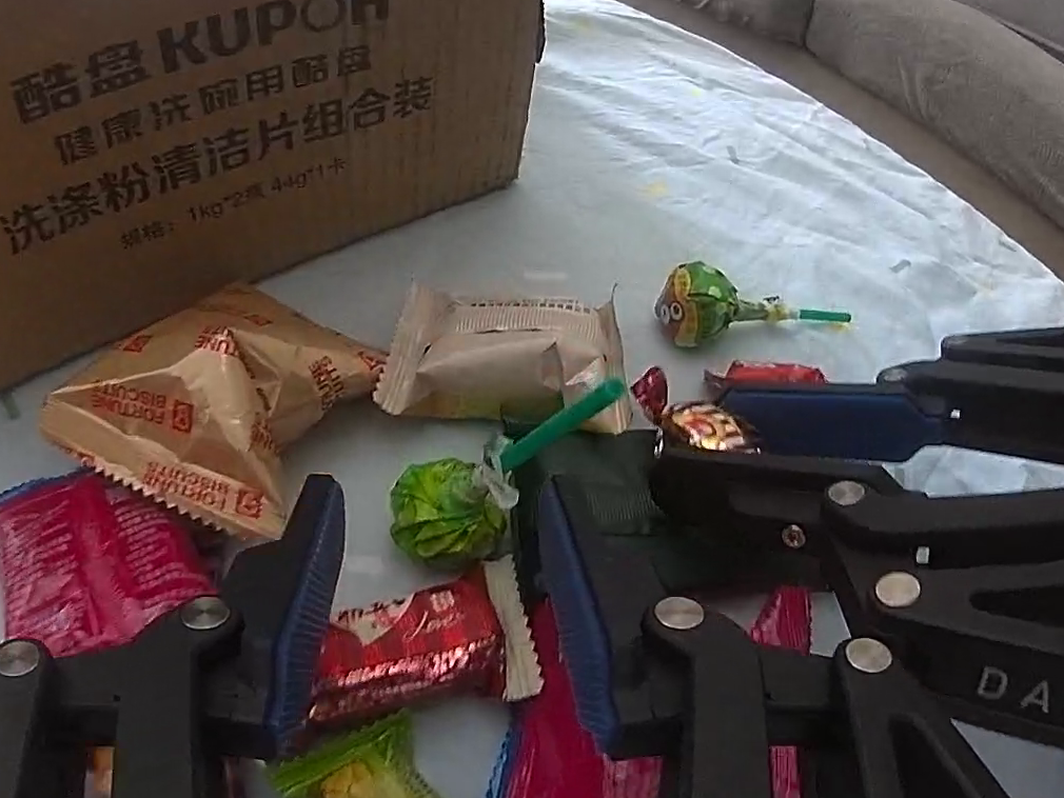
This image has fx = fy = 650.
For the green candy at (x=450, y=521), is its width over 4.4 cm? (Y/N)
N

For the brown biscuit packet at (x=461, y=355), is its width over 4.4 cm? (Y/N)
N

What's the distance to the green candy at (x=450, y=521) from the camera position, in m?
0.131 m.

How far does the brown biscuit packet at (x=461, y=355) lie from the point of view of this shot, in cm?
The brown biscuit packet at (x=461, y=355) sits about 16.0 cm away.

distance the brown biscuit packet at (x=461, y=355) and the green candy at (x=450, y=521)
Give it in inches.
Somewhere around 1.8 in.

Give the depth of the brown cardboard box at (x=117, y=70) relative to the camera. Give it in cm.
Roughly 13.3 cm from the viewpoint.

